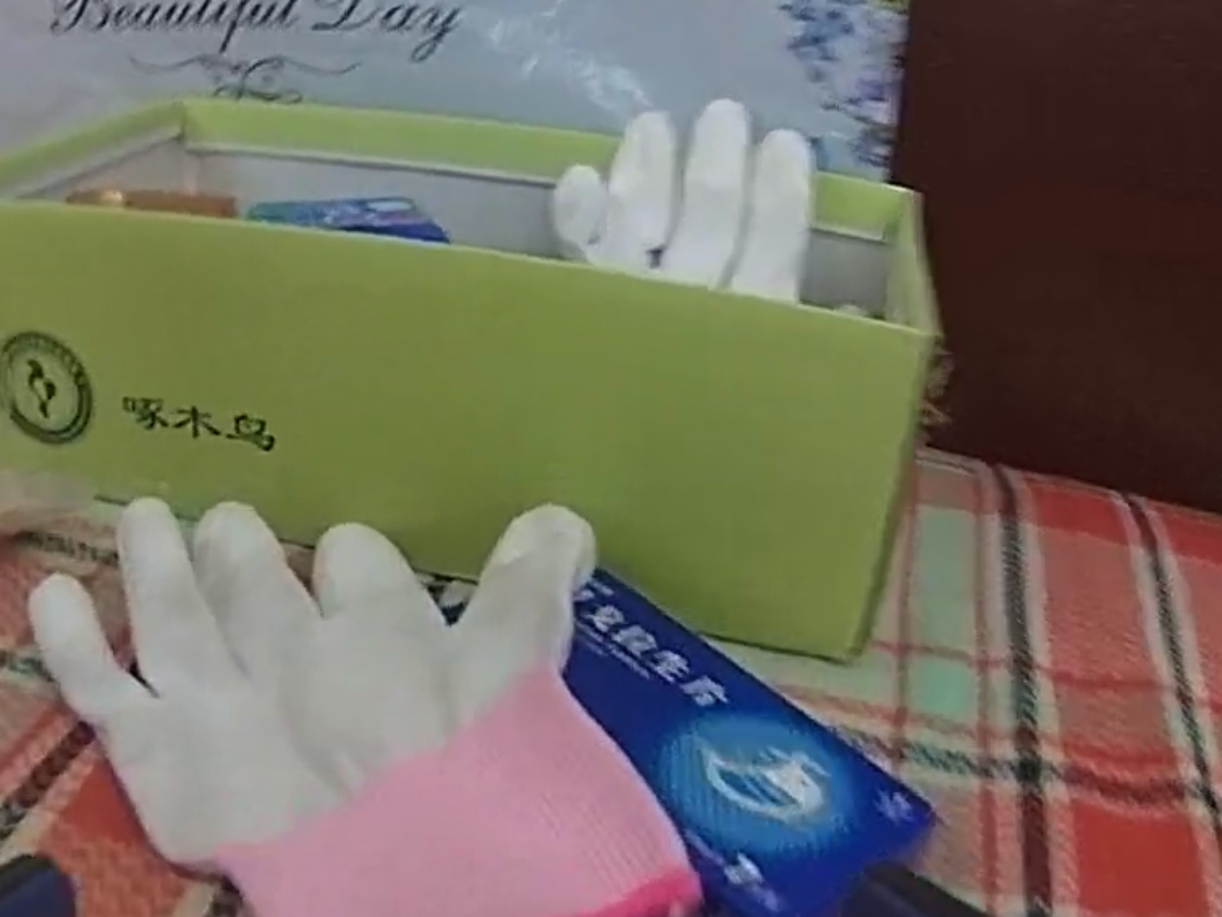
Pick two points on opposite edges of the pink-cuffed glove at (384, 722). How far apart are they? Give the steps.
Physical span ≈ 9.0 cm
Edges: (164, 853), (572, 612)
Span in pixels = √((572 - 164)² + (853 - 612)²) = 474 px
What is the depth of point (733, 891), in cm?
20.3
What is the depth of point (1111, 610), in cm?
31.3
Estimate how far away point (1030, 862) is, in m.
0.232
